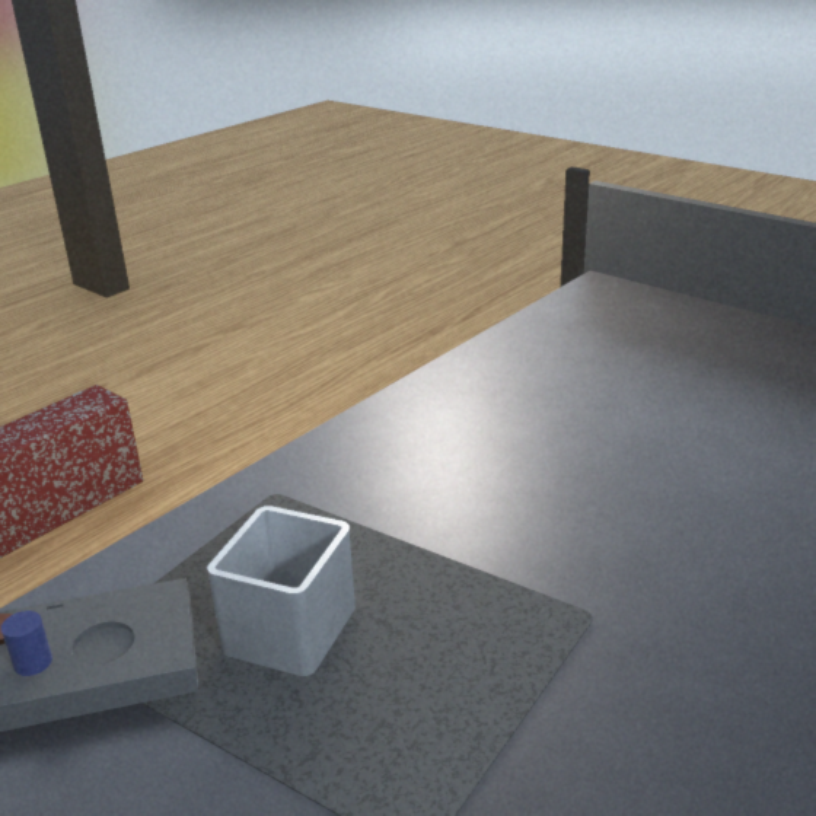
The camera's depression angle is 30°.
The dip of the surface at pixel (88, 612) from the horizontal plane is 0°.
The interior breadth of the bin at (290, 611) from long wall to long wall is 3.2 inches.
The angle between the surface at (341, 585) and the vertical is 0°.
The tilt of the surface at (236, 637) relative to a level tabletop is 90°.
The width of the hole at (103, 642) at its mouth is 2.1 inches.
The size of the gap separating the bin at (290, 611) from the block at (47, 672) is 0.9 inches.
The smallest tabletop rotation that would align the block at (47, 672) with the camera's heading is 77°.
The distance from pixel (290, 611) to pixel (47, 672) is 8.3 inches.
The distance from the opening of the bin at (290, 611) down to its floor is 3.4 inches.
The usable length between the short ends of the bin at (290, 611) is 3.6 inches.
